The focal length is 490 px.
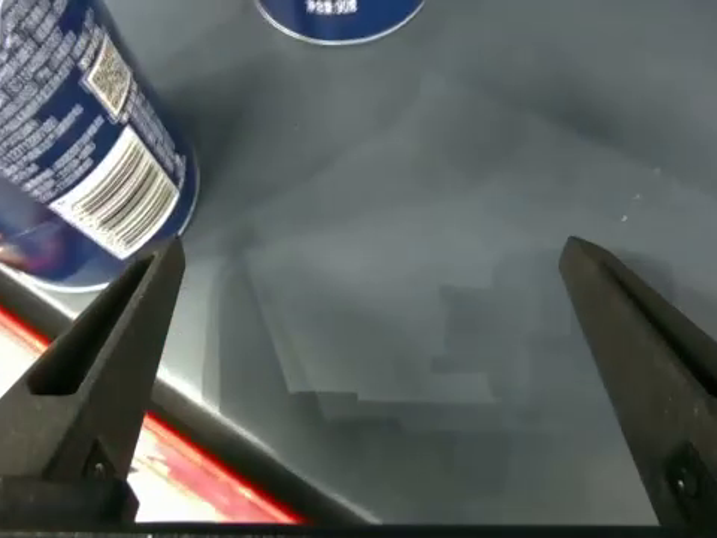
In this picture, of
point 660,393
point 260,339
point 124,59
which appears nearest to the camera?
point 660,393

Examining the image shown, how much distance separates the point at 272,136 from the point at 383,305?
70 millimetres

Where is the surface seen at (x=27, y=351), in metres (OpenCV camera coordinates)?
(-0.100, 0.025, 0.142)

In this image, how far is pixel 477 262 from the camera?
15.3 centimetres

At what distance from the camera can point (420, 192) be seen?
0.526 ft

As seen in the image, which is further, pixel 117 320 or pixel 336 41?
pixel 336 41

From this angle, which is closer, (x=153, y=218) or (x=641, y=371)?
(x=641, y=371)

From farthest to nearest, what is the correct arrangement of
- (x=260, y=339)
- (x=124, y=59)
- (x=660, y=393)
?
(x=260, y=339) → (x=124, y=59) → (x=660, y=393)

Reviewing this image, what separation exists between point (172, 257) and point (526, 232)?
0.348 feet

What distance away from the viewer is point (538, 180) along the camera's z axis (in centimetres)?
16.3

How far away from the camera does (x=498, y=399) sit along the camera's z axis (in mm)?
141

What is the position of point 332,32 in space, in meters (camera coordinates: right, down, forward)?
(-0.009, -0.084, 0.172)

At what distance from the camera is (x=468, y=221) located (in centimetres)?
15.7

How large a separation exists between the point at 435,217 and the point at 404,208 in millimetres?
10

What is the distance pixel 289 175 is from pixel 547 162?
86 millimetres

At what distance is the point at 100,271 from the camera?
14.3 centimetres

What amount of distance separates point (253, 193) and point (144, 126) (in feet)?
0.141

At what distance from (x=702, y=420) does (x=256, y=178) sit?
0.132 metres

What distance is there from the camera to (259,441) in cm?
14.0

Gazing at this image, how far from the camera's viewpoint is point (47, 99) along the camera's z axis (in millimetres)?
92

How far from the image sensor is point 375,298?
14.9 centimetres

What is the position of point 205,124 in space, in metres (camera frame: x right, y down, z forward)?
(-0.054, -0.050, 0.168)

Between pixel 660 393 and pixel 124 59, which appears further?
pixel 124 59
